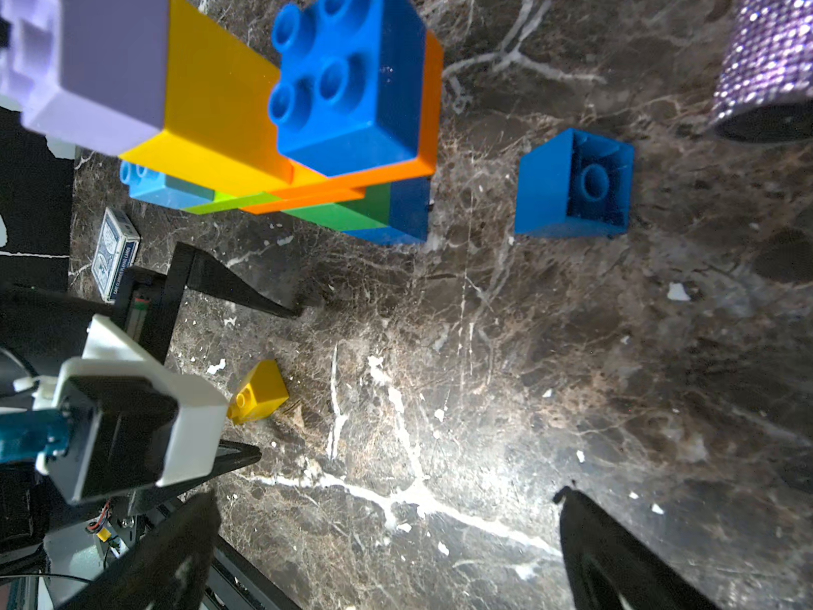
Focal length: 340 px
- If the yellow lego brick at x=261, y=395 were slid left in the camera's view with the gripper held still, would the two get closer?
A: yes
B: no
- B
- Treating the image as a 2D array with row 0 at the bottom, is the blue brick at x=345, y=100 in a higher-numbered row than the yellow lego brick at x=261, y=395?
A: yes
B: no
- A
